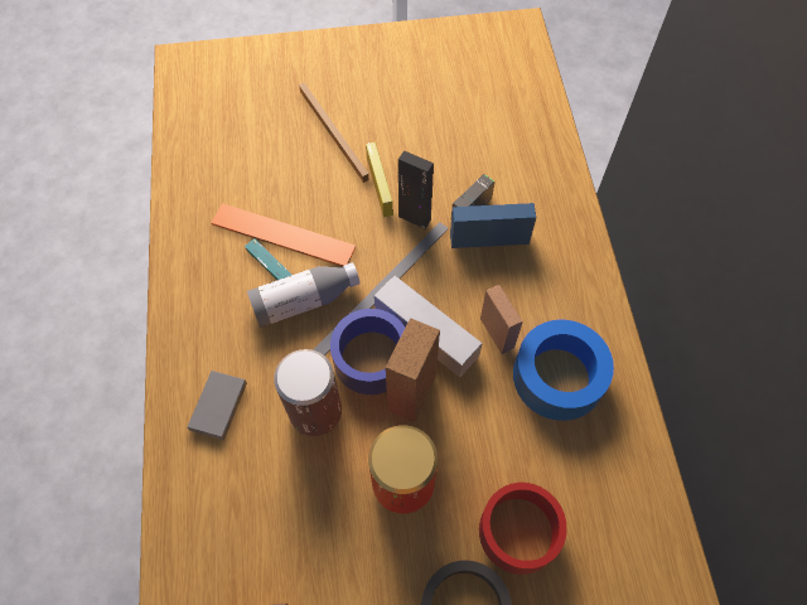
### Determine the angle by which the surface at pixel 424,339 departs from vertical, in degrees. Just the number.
90

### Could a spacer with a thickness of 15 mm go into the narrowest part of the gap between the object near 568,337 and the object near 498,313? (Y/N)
N

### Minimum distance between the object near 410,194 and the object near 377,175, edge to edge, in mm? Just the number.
8

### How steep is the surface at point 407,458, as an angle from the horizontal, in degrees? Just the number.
0

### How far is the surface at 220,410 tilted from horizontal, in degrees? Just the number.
0

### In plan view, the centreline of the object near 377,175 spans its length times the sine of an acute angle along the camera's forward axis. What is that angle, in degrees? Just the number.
76

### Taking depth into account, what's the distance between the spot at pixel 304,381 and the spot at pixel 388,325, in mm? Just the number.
164

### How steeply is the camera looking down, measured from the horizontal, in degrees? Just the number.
63

